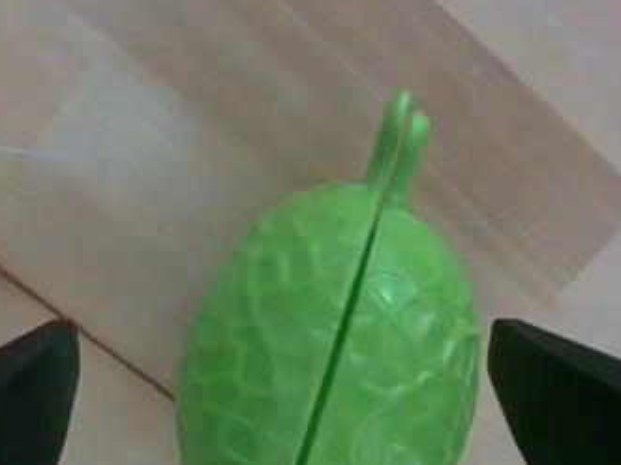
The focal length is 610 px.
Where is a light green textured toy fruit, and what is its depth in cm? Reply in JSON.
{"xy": [329, 394], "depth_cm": 8.9}
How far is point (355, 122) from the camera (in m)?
0.118
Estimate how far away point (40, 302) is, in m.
0.125
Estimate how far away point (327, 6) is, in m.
0.112
